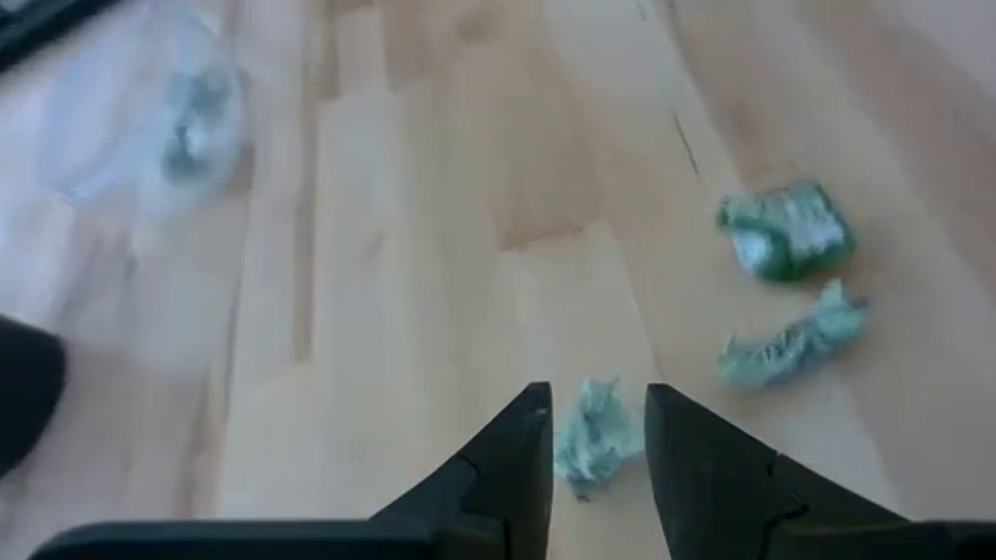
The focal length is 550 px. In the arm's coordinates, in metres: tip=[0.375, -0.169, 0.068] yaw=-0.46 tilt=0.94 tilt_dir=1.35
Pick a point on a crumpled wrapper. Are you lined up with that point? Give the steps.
Crumpled wrapper: pixel (595, 441)
Where the gripper would land if lowered straight down: (648, 480)
Gap right in the picture ≈ -0.011 m
Gap up in the picture ≈ 0.006 m
Picture right, in the arm's axes = (cos(yaw), sin(yaw)) = (cos(-0.46), sin(-0.46)) = (0.896, -0.444)
Picture up, in the arm's axes = (-sin(yaw), cos(yaw)) = (0.444, 0.896)
Move = gap right × picture right + gap up × picture up = -0.011 × (0.896, -0.444) + 0.006 × (0.444, 0.896) = (-0.007, 0.010) m
New position = tip + move = (0.375, -0.169) + (-0.007, 0.010) = (0.368, -0.159) m
Distance to move = √((-0.007)² + 0.010²) = 0.012 m
Lined up (within 0.02 m)? 0.012 < 0.02, so yes
